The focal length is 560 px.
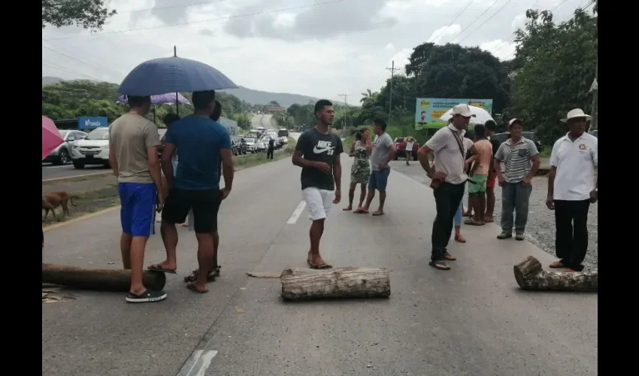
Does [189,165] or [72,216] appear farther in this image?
[72,216]

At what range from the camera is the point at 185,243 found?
7.90 m

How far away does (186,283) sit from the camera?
5.83 m

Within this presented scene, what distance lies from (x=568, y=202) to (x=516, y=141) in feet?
7.44

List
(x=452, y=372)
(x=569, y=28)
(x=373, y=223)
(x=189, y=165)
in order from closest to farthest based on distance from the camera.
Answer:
(x=452, y=372) → (x=189, y=165) → (x=373, y=223) → (x=569, y=28)

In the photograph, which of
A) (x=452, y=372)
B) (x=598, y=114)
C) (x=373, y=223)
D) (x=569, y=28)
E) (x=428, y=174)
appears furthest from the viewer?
(x=569, y=28)

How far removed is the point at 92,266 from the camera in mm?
6551

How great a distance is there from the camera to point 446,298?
213 inches

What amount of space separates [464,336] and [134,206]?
309cm

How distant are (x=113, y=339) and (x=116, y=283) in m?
1.25

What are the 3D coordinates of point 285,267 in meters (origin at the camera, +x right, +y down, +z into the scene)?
(-0.40, 0.93, 6.57)

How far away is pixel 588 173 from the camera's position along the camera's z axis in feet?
20.1

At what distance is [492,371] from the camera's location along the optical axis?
12.2ft

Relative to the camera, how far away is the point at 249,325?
459 cm

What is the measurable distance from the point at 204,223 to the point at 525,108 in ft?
128

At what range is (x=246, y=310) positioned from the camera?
4.98 m

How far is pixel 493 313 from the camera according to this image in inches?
195

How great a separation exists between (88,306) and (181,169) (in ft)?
4.84

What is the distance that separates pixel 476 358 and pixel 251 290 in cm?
245

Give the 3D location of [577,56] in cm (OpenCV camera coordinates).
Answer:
(1538, -786, 3341)

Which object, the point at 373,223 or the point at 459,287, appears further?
the point at 373,223

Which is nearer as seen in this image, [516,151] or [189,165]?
[189,165]

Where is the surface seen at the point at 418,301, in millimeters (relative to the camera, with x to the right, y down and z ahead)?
(930, 1071, 5273)
